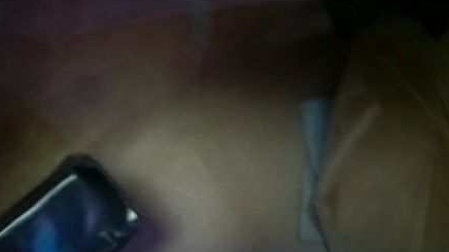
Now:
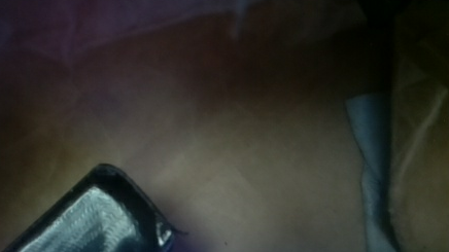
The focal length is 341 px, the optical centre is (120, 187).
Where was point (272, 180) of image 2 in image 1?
[225, 165]
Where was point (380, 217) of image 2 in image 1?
[313, 207]
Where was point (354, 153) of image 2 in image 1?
[300, 150]
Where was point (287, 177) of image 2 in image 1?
[239, 164]
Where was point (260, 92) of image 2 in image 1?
[226, 85]
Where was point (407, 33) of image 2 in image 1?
[365, 46]
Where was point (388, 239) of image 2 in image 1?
[317, 227]
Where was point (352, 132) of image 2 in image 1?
[301, 130]
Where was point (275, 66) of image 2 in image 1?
[243, 63]
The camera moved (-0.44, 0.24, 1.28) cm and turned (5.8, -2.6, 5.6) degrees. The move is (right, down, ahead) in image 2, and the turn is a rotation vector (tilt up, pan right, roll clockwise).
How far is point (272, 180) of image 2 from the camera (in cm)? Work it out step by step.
Same point in image 1: (225, 165)
Lens distortion: small
Without the rotation = (225, 165) rotated by (-5.8, 2.6, -5.6) degrees = (241, 188)
Parallax in x = 241 − 272 = -31 px
Pixels from centre = 241 − 120 = 121 px
Depth = (focal length × move right − pixels from centre × move ahead) ÷ parallax = (341 × (-0.44) − 121 × 1.28) ÷ (-31) = (-150.04 − 154.88) ÷ (-31) = -304.92 ÷ (-31) = 9.8 cm
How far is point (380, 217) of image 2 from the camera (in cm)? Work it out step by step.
Same point in image 1: (313, 207)
Lens distortion: too large to triangulate
Depth ≈ 8.8 cm
